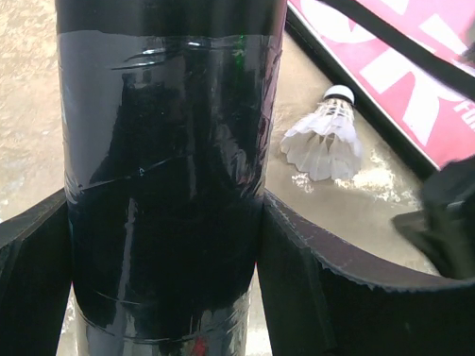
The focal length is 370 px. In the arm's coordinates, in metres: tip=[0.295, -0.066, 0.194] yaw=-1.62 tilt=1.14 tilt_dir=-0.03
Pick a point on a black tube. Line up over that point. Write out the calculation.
Black tube: pixel (170, 18)
Spot straight below the gripper: (168, 193)
Offset right in the image ≈ 0.007 m
Offset up in the image ≈ 0.026 m
Image right, in the arm's axes = (cos(yaw), sin(yaw)) = (cos(-1.62), sin(-1.62)) = (-0.049, -0.999)
Image up, in the arm's axes = (-sin(yaw), cos(yaw)) = (0.999, -0.049)
Move = offset right × image right + offset up × image up = 0.007 × (-0.049, -0.999) + 0.026 × (0.999, -0.049) = (0.026, -0.008) m
New position = tip + move = (0.295, -0.066) + (0.026, -0.008) = (0.321, -0.074) m
Length of the move = √(0.026² + (-0.008)²) = 0.027 m
Lined up already (within 0.02 m)? 0.027 ≥ 0.02, so no
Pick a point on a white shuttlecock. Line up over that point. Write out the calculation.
White shuttlecock: pixel (321, 144)
Spot straight below the gripper: (168, 193)
Offset right in the image ≈ 0.109 m
Offset up in the image ≈ 0.057 m
Image right, in the arm's axes = (cos(yaw), sin(yaw)) = (cos(-1.62), sin(-1.62)) = (-0.049, -0.999)
Image up, in the arm's axes = (-sin(yaw), cos(yaw)) = (0.999, -0.049)
Move = offset right × image right + offset up × image up = 0.109 × (-0.049, -0.999) + 0.057 × (0.999, -0.049) = (0.052, -0.112) m
New position = tip + move = (0.295, -0.066) + (0.052, -0.112) = (0.347, -0.178) m
Length of the move = √(0.052² + (-0.112)²) = 0.123 m
Lined up already (within 0.02 m)? 0.123 ≥ 0.02, so no
